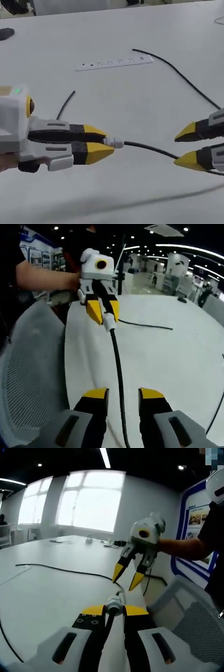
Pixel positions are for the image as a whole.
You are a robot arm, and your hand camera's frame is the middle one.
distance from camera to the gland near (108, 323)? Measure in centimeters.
Depth: 16.0 cm.

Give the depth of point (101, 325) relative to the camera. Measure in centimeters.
It's roughly 41.4 cm from the lens.

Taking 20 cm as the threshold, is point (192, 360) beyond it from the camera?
Yes

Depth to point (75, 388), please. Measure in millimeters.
217 mm, roughly.

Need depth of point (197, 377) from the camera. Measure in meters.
The depth is 0.222 m.

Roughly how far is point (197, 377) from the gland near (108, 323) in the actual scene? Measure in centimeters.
Roughly 33.5 cm in a straight line.

